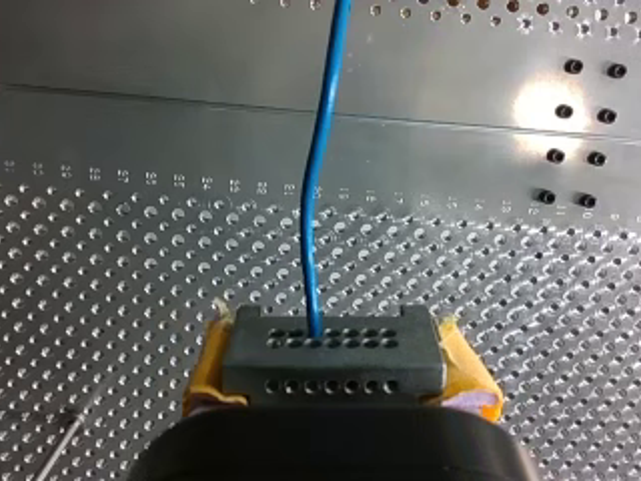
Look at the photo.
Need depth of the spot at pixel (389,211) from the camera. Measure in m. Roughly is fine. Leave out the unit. 0.44
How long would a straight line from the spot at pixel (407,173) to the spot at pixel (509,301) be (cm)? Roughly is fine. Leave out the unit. 13
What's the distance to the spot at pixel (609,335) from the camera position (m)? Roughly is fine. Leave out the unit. 0.47
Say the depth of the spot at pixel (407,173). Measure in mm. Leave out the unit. 436
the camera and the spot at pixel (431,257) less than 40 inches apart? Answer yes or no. Yes
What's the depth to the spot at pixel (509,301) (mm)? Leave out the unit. 465
